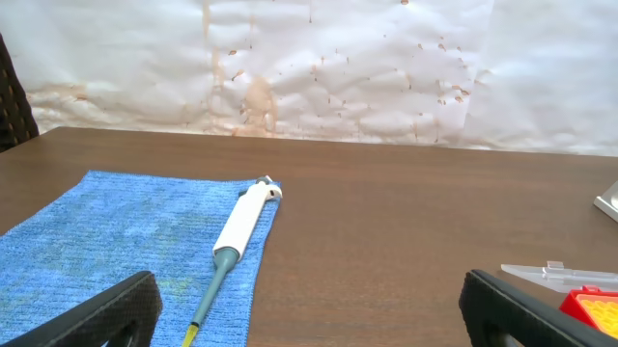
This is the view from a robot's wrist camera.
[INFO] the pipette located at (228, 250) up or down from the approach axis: down
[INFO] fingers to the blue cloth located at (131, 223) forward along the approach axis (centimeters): 22.9
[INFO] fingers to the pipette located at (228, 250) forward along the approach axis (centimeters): 18.2
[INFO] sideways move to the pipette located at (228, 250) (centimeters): 9.0 to the left
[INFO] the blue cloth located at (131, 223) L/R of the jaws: left
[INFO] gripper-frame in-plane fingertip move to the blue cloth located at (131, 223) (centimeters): 22.4 to the left, then 14.8 down
